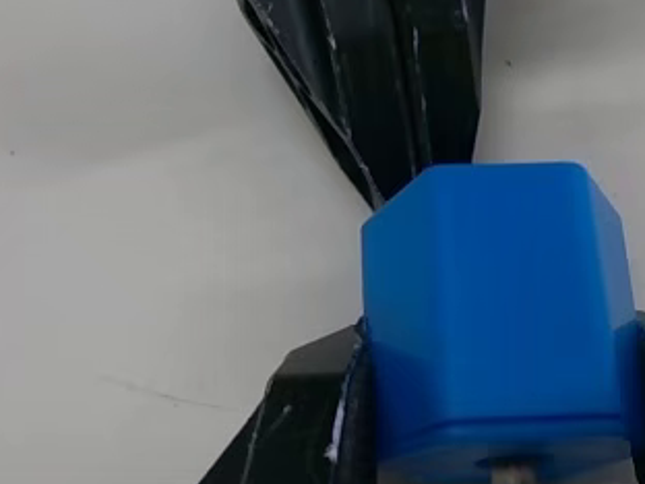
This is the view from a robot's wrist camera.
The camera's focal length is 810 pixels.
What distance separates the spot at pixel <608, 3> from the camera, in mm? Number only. 127
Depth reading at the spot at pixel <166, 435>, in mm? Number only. 106
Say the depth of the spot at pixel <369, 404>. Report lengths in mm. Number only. 84
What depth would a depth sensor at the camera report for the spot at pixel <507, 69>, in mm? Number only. 124
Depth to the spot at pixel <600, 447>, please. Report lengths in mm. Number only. 78
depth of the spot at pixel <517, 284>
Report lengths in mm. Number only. 81
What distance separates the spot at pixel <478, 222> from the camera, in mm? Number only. 85
